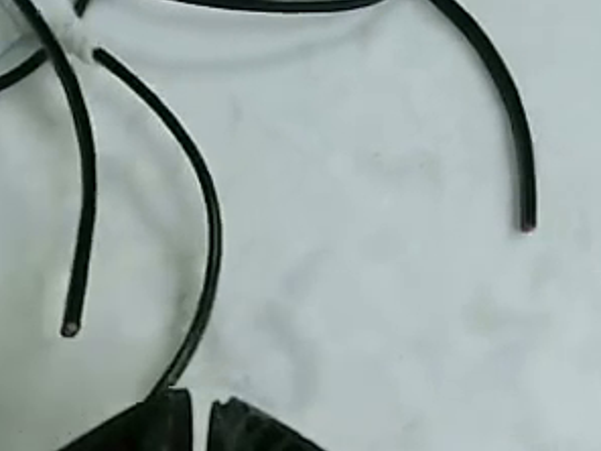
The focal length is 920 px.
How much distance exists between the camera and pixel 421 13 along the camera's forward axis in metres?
0.27

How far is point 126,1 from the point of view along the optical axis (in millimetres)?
278

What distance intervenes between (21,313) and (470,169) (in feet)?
0.40

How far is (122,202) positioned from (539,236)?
10.7cm

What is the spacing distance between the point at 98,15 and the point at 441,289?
13.2cm

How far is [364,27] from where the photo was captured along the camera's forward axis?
27.0 cm

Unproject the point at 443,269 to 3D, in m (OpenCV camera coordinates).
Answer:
(0.035, 0.011, 0.232)

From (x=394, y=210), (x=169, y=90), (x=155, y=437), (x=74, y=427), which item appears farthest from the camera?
(x=169, y=90)

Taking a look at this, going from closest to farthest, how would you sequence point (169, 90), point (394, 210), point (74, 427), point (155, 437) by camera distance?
point (155, 437) → point (74, 427) → point (394, 210) → point (169, 90)

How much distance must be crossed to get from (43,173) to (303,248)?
0.08 m

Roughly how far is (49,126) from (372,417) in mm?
122

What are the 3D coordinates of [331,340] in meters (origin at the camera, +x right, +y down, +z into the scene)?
(0.008, 0.028, 0.223)

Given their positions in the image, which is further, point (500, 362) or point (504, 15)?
point (504, 15)

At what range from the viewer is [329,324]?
0.740ft

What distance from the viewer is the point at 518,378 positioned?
0.22m

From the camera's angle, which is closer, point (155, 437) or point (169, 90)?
point (155, 437)

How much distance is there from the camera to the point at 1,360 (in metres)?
0.22

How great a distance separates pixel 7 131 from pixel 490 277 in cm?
13.8

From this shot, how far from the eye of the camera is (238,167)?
0.817 feet

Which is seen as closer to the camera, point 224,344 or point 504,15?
point 224,344

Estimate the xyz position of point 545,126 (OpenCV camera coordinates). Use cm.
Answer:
(6.4, -2.5, 25.1)

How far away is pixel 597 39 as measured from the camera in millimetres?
264

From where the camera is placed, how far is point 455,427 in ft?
0.69
